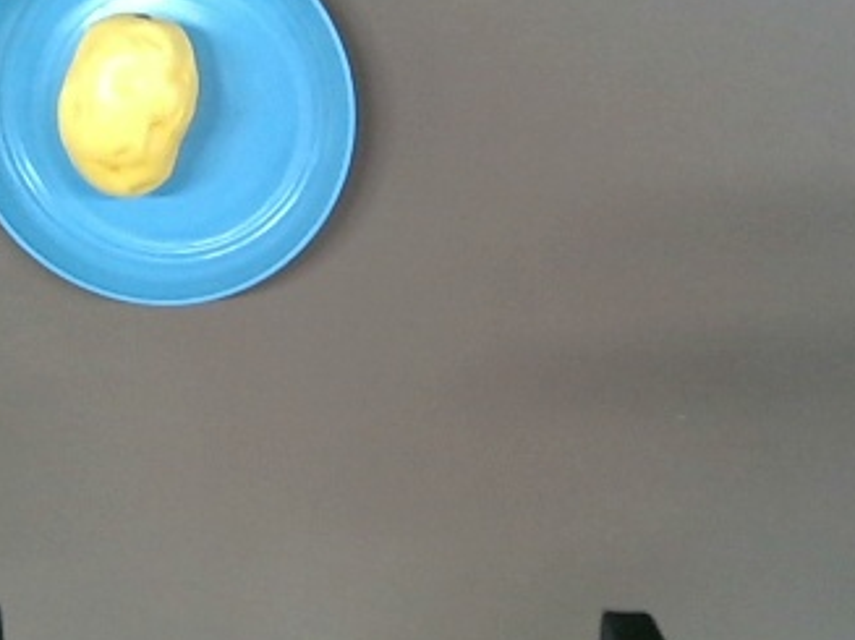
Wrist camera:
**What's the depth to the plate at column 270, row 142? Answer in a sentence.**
The z-distance from the camera to the plate at column 270, row 142 is 20.9 inches.

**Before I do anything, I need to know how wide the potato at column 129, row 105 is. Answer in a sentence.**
The width across the potato at column 129, row 105 works out to 2.5 inches.

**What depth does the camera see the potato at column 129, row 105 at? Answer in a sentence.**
The camera is separated from the potato at column 129, row 105 by 18.8 inches.

